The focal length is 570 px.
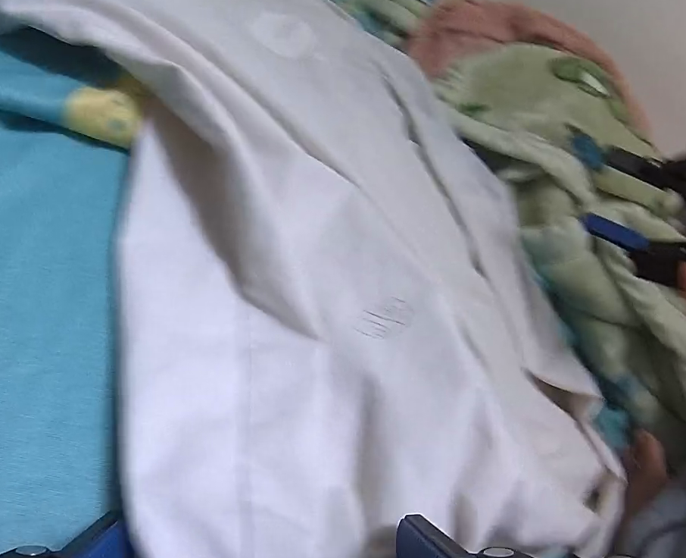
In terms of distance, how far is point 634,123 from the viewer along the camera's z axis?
78.8cm

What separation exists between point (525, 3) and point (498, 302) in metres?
1.166

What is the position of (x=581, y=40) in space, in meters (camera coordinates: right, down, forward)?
(0.413, -0.421, 0.845)

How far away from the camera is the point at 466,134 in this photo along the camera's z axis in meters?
0.715

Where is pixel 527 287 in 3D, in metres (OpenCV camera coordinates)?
(0.173, 0.003, 0.511)

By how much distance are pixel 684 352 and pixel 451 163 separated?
369 mm

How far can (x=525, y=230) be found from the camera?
2.145 feet

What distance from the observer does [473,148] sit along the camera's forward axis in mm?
733

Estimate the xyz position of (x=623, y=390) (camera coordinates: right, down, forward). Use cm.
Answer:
(36.7, 12.7, 65.9)

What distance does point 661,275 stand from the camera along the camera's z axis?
0.463 metres

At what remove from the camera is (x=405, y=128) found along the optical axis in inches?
21.24

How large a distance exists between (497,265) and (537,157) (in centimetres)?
26.5

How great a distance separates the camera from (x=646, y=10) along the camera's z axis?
3.523 feet

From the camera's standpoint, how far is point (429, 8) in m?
0.892

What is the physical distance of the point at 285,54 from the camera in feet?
1.434
